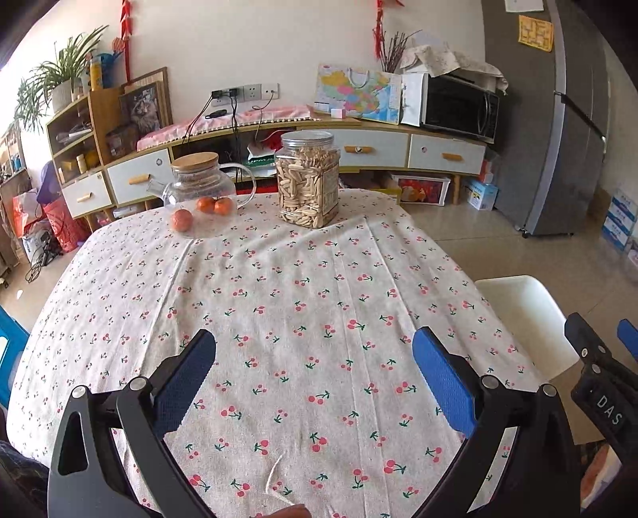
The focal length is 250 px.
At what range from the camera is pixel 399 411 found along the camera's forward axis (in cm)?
17.8

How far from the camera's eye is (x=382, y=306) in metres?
0.276

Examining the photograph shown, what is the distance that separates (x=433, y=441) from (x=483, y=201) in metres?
1.430

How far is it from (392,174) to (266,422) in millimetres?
1169

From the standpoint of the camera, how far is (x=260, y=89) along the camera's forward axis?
3.152 feet

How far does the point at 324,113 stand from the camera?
99.5 centimetres

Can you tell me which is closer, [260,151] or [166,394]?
[166,394]

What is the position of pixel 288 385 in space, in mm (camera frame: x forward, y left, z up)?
(205, 23, -111)

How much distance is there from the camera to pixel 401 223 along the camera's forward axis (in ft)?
1.402

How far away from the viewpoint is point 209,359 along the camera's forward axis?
99 mm

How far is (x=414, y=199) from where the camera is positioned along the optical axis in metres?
1.176

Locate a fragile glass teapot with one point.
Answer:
[199,187]

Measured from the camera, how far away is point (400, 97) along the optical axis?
945 millimetres

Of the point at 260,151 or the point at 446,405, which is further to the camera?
the point at 260,151

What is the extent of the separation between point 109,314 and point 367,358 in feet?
1.139

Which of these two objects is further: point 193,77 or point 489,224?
point 489,224

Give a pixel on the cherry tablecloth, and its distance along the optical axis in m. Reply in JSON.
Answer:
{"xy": [319, 298], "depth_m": 0.291}

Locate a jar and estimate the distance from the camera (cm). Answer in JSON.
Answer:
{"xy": [307, 178], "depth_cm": 36.7}

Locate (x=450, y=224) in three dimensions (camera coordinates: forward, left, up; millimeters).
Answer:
(1041, -655, 188)

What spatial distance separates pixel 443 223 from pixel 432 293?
922 mm
